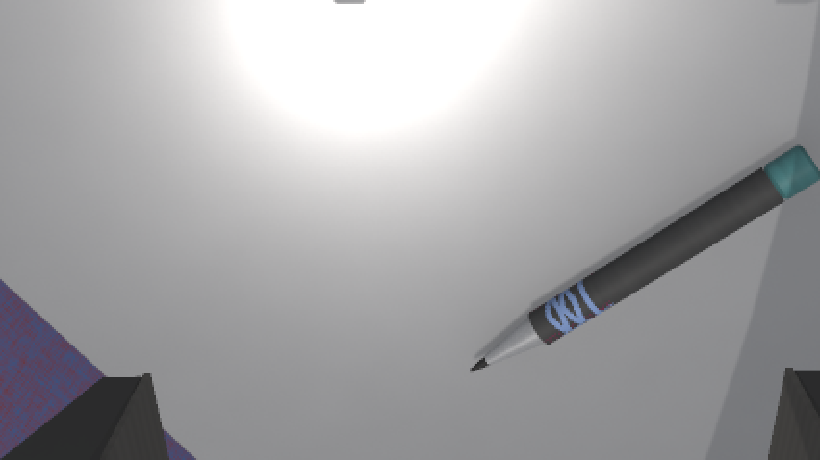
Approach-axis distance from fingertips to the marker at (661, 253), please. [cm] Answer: 11.9 centimetres
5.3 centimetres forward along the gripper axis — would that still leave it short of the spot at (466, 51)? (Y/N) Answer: Y
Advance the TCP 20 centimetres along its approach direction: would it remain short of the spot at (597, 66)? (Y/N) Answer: N
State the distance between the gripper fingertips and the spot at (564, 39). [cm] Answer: 13.2 centimetres
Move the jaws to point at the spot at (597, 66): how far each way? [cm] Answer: 3.4 centimetres right, 1.2 centimetres up
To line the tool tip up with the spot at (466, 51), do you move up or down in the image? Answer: up
